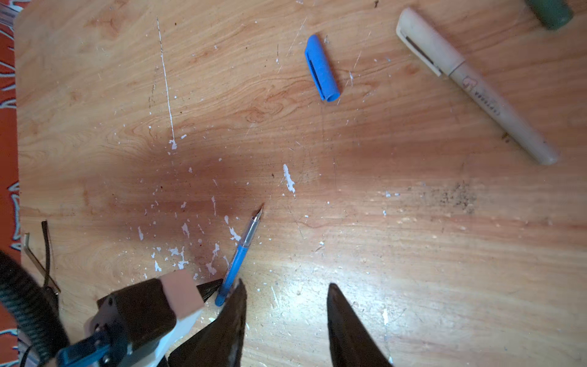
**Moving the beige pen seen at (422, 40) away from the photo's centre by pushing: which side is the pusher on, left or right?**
left

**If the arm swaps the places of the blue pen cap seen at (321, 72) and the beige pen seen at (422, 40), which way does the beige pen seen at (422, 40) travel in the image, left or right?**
left

